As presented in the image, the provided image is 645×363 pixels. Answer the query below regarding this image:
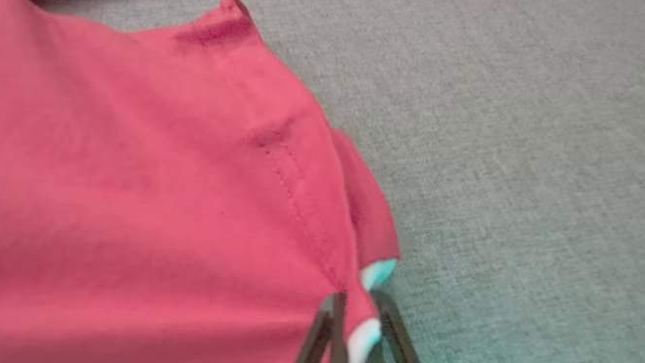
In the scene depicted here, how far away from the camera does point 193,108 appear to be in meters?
0.14

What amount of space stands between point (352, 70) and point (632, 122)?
0.311 ft

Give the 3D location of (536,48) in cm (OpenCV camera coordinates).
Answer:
(8.1, -5.0, 18.9)

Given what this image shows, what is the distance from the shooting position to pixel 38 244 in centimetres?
10.9

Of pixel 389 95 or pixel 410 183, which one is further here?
pixel 389 95

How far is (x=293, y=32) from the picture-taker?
0.19 m

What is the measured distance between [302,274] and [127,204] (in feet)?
0.15

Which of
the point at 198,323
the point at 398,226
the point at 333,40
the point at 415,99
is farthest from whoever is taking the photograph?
the point at 333,40

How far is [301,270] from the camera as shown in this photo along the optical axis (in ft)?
0.35

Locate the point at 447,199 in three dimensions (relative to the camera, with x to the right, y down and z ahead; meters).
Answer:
(0.035, 0.005, 0.133)

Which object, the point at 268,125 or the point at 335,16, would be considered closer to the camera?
the point at 268,125

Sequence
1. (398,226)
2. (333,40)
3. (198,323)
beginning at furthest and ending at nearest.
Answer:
(333,40) > (398,226) > (198,323)

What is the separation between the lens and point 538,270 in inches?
4.60

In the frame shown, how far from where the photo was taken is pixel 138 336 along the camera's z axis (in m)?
0.10

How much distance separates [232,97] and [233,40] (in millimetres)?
35

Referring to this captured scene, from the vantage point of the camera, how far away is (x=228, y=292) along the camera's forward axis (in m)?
0.10

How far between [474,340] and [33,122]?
12.5cm

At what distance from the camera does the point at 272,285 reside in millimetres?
104

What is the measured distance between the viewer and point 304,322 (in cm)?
9.9

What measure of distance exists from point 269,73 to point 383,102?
0.04 m

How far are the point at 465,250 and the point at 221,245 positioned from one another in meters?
0.06

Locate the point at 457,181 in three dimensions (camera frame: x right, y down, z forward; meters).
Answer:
(0.039, 0.000, 0.138)
